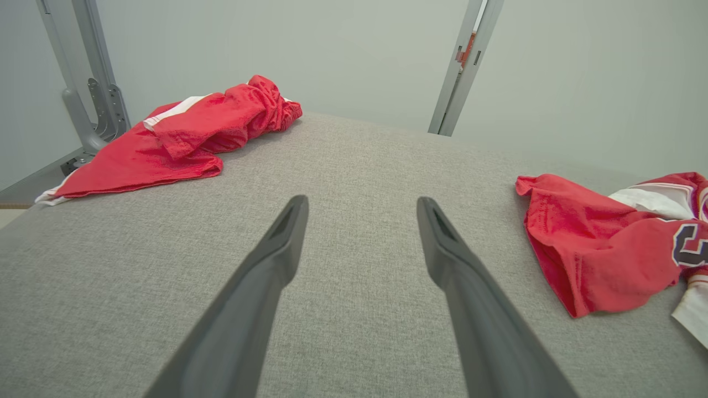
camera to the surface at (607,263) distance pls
21.5 cm
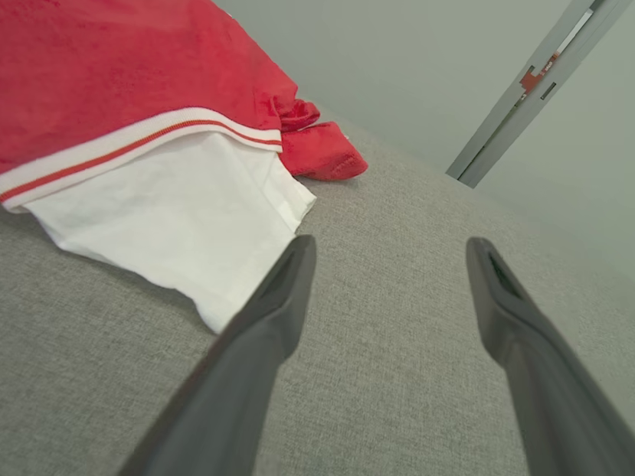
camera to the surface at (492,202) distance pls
43.4 cm
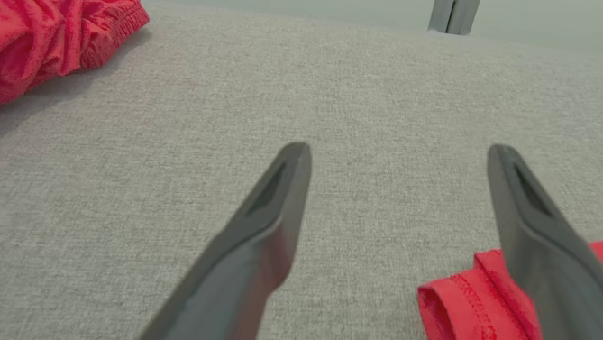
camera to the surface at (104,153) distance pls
25.3 cm
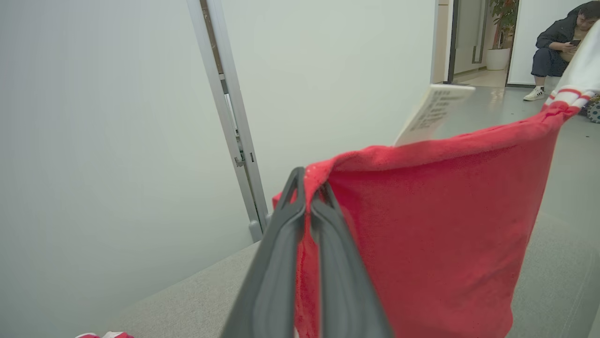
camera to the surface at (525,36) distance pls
277.0 cm
